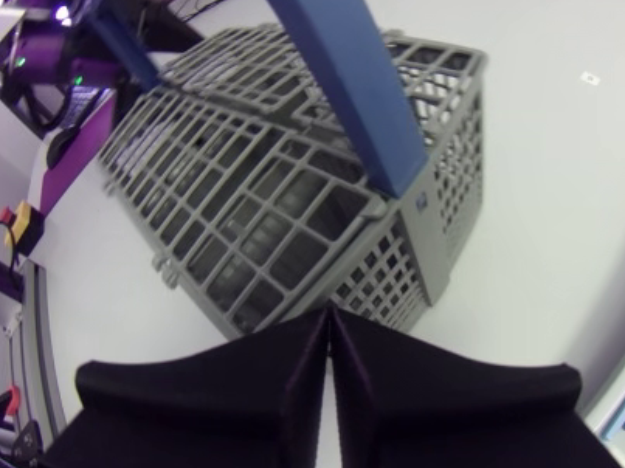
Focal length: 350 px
Seen from the camera, the point at <514, 279> lies at a depth of 7.3 inches.
Measured point to point, the point at <107, 120> and the point at <359, 126> are 28.7 inches apart.
The estimated depth of the point at <359, 126> from the camera is 3.6 inches.
The range from the camera to the point at <390, 177> is 4.1 inches.
Comparing the point at <551, 31> and the point at <107, 120>, the more distant object is the point at <107, 120>.
From the camera's viewpoint, the farther of the point at <607, 230> and the point at <608, 95> is the point at <608, 95>.
